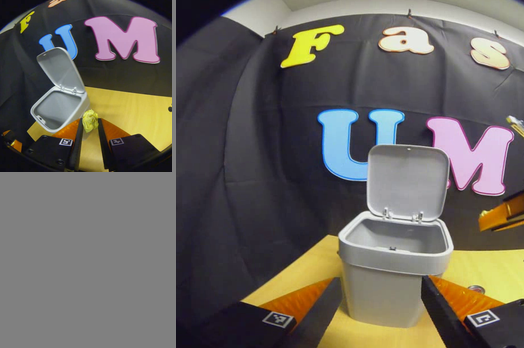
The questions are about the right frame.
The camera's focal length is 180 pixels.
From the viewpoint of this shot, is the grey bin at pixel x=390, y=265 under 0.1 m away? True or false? False.
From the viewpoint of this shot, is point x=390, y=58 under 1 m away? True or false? True.
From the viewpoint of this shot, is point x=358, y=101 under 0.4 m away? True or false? False.
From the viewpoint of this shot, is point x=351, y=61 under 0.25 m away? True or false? False.
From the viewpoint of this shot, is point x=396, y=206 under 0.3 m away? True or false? False.
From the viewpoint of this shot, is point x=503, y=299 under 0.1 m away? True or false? False.
